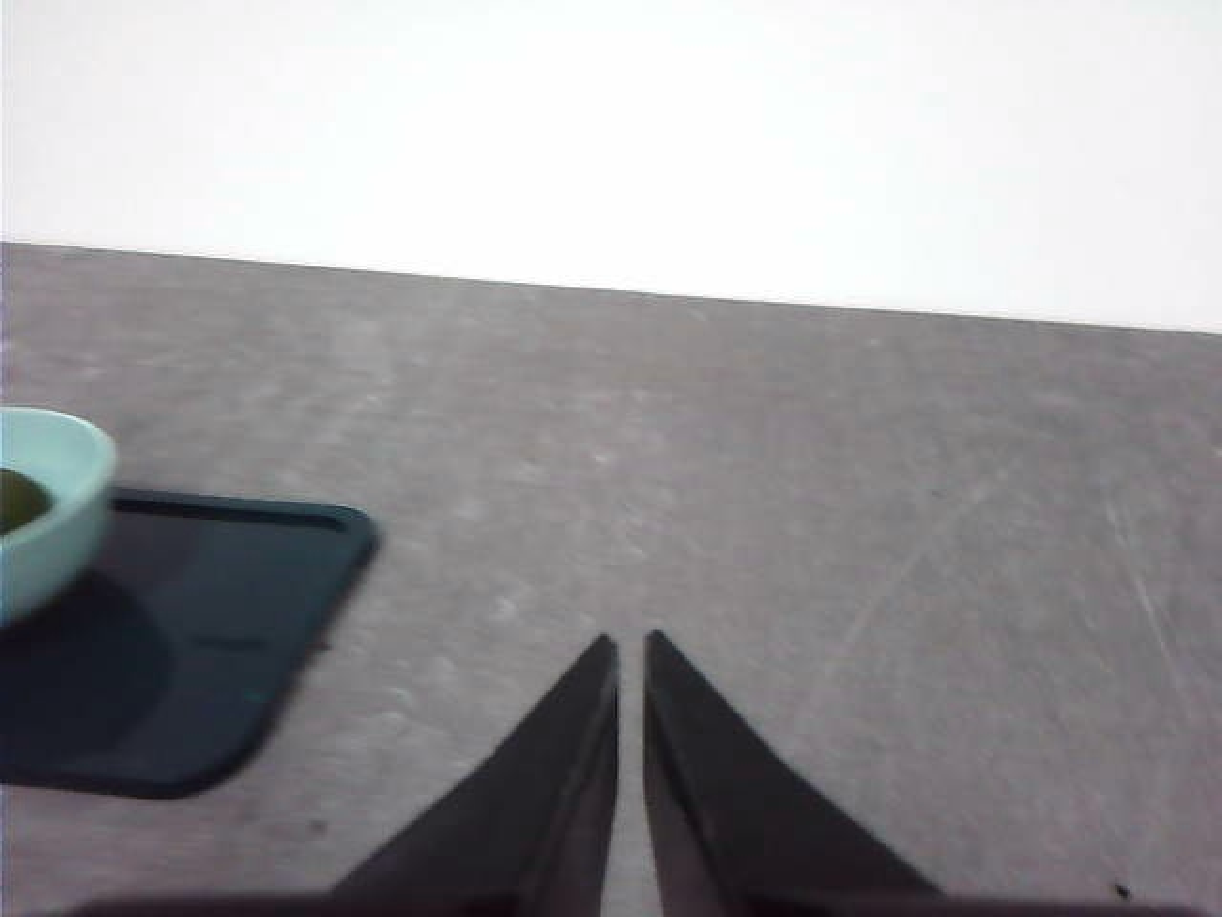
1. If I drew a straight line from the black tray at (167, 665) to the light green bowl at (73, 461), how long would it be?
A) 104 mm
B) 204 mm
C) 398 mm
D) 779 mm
A
